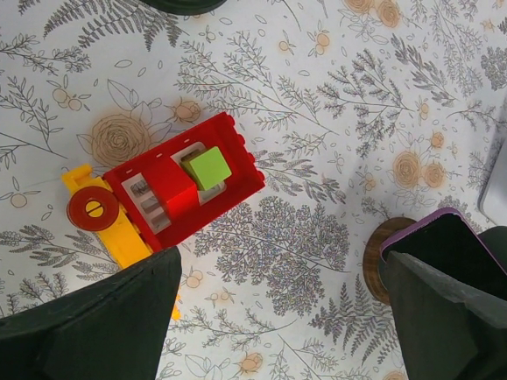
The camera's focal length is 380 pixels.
Input: Before grasping the green block seen at (207, 168), should you move the gripper right?
Output: No.
Input: camera to the green block seen at (207, 168) distance pls
I need it in mm. Roughly is fine.
Output: 277 mm.
